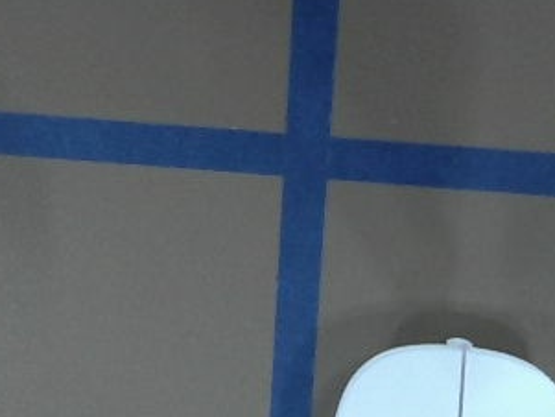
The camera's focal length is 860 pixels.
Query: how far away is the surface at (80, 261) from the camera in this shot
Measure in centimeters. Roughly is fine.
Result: Somewhere near 21 cm.
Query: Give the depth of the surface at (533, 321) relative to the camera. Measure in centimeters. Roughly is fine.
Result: 20 cm, roughly.
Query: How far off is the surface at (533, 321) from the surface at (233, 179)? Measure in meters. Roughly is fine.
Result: Somewhere around 0.08 m.
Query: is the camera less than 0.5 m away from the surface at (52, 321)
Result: Yes
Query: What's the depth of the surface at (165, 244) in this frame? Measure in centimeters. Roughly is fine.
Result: About 20 cm.
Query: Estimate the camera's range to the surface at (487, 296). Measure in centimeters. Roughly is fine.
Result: The surface at (487, 296) sits about 20 cm away.
